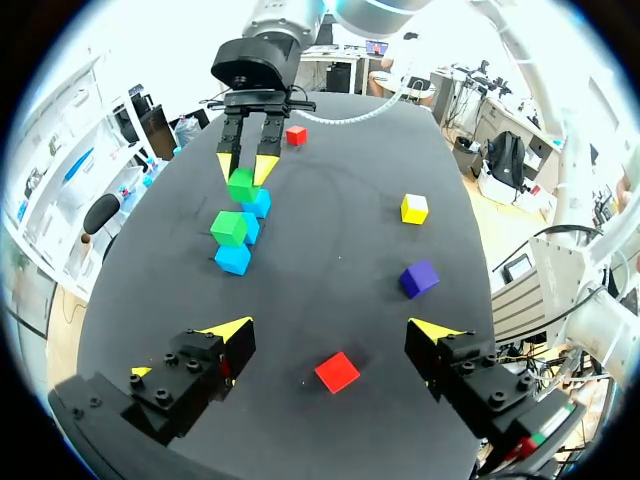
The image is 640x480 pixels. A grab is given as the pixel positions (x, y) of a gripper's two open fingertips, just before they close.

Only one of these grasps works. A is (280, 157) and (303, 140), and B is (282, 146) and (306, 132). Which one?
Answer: B

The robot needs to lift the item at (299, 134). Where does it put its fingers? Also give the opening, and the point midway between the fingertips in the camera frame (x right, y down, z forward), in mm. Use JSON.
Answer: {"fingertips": [[281, 141], [311, 137]], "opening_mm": 63, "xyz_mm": [-68, -220, 396]}

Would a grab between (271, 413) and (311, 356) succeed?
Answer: No

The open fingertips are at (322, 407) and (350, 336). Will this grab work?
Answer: Yes

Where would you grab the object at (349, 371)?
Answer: [[314, 386], [357, 356]]

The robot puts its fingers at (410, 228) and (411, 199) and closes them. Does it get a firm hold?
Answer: Yes

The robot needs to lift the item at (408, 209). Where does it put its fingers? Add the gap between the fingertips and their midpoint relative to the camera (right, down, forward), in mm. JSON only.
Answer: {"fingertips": [[393, 200], [430, 228]], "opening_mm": 70, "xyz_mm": [120, -45, 289]}

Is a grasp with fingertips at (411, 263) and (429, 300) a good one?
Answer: Yes

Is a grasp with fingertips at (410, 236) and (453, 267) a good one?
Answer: No

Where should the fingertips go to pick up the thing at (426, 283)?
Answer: [[399, 263], [435, 299]]

